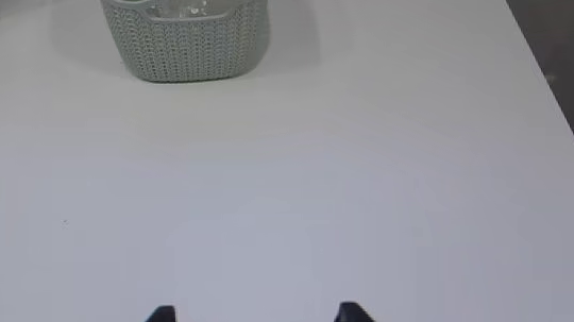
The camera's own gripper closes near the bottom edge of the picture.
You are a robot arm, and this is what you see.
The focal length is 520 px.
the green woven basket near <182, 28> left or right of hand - left
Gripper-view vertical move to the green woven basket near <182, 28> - up
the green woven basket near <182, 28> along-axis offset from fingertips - 37.0 cm
